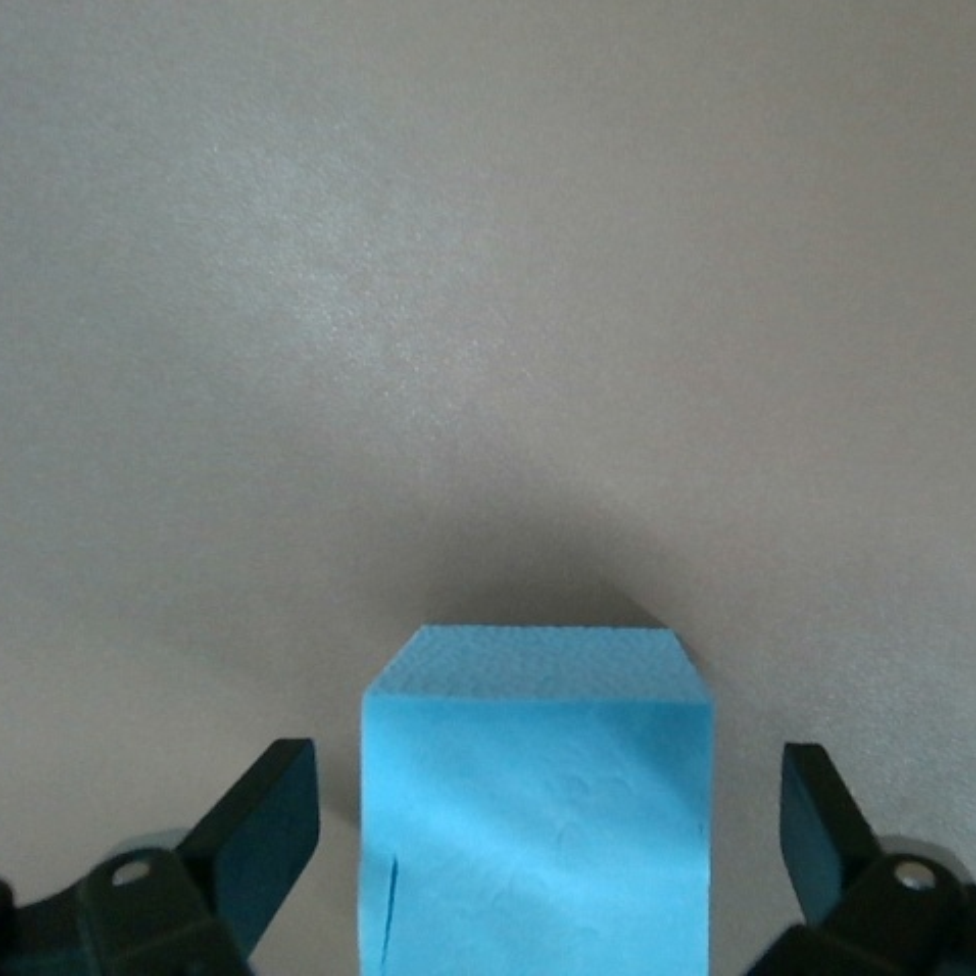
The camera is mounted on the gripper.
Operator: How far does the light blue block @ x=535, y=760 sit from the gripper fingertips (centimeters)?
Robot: 4 centimeters
